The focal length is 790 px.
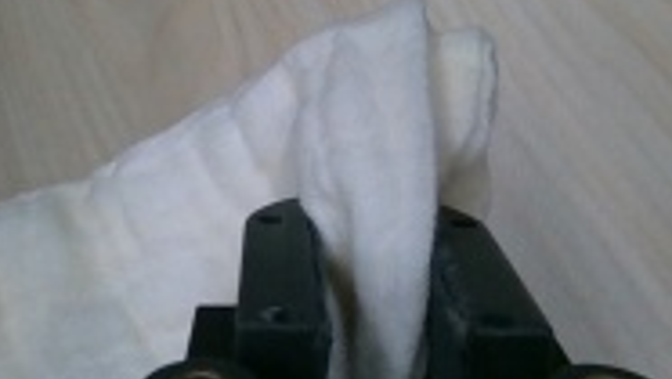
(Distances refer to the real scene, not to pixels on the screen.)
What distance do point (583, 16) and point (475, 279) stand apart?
129 mm

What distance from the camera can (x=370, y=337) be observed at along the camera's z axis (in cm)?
8.8

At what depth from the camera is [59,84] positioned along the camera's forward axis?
0.629 ft

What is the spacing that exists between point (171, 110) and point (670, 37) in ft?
0.385

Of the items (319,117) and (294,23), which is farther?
(294,23)

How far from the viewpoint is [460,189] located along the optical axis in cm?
11.2

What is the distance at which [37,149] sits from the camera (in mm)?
184

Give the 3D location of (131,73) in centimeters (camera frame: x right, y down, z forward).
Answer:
(-5.1, -2.9, 19.2)

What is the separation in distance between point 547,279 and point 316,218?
0.084 m

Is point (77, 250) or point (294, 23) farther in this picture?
point (294, 23)

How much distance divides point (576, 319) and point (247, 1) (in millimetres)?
110

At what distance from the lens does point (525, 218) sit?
0.169 metres

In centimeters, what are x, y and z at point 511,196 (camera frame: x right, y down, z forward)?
(3.7, 0.2, 17.1)

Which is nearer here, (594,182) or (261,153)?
(261,153)

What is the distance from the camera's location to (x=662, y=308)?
0.520ft

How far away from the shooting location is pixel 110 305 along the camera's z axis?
10.4 centimetres

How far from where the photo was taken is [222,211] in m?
0.111

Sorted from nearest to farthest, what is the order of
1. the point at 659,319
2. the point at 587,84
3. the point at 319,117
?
1. the point at 319,117
2. the point at 659,319
3. the point at 587,84

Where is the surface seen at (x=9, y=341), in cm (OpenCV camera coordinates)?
(-4.3, 2.0, 10.1)

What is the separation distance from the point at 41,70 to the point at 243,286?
13.9cm

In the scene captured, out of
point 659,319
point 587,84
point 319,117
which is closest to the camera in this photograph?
point 319,117

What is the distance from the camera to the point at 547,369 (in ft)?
0.238

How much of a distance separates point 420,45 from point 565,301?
0.273 feet
